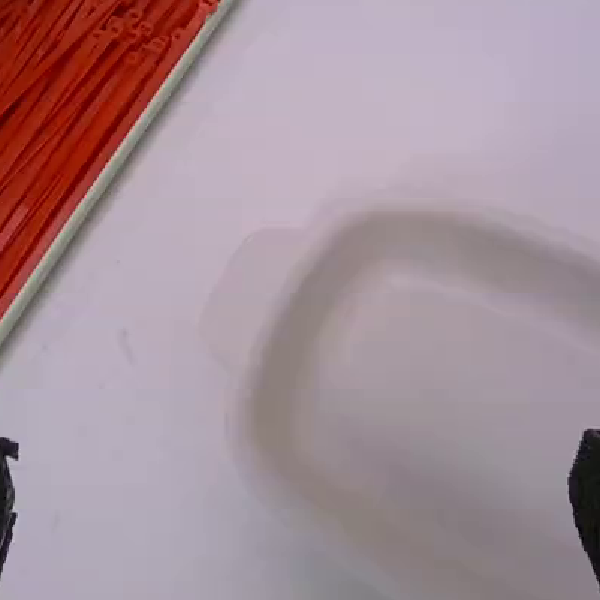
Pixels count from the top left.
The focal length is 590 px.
### does the shallow white dish seen at [305, 238] fall within 60 millimetres of gripper tips
Reply YES or NO.
NO.

